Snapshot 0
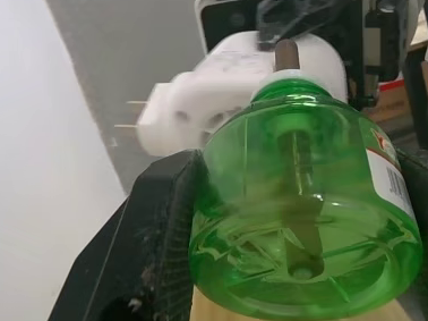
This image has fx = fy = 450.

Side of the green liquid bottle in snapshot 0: right.
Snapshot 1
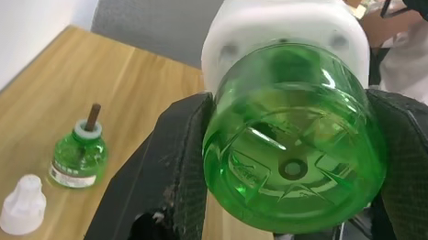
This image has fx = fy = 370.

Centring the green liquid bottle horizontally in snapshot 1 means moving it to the left.
